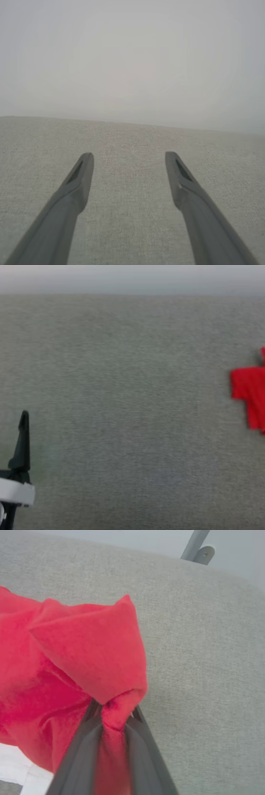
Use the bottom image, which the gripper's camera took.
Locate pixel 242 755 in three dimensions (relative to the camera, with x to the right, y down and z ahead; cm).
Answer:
(11.9, 10.1, 21.0)

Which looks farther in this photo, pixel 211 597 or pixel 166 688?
pixel 211 597

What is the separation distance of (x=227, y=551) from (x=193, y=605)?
34.9cm

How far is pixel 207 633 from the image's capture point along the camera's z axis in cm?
25.4

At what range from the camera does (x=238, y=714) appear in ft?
0.739

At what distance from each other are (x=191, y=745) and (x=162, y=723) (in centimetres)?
3.8

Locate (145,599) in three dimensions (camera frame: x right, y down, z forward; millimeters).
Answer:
(17, -86, 250)

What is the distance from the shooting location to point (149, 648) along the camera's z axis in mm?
224

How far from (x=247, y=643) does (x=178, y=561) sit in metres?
0.162

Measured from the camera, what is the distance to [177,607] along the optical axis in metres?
0.258

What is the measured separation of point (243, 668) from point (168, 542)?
34.0cm

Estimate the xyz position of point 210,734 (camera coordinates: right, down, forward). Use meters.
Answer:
(0.084, 0.079, 0.209)

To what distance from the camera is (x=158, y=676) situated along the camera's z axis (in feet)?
0.704

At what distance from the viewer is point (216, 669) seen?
0.239m

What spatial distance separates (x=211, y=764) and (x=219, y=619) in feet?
0.611

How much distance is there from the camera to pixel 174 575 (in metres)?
0.282

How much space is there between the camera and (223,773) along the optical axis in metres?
0.199

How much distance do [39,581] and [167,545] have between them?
1.100ft

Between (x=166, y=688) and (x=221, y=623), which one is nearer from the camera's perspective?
(x=166, y=688)

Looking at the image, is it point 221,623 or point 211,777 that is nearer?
point 211,777

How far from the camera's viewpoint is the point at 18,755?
0.484 ft
